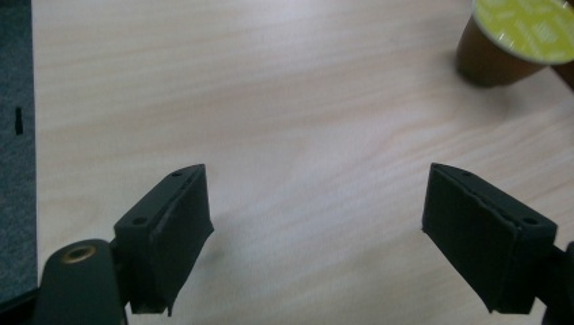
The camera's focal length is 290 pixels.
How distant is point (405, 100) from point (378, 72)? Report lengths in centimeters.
2.2 centimetres
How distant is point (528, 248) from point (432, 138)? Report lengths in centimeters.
9.6 centimetres
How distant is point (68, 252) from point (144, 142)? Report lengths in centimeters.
8.0 centimetres
